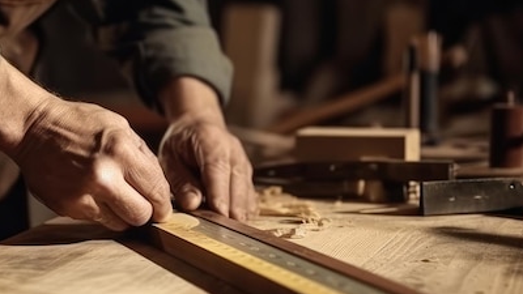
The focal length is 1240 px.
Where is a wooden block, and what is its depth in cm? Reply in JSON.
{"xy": [357, 143], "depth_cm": 149.5}
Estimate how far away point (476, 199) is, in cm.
127.8
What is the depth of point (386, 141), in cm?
147.5
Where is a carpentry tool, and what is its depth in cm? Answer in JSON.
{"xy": [349, 175], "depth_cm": 138.9}
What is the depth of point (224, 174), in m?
1.292
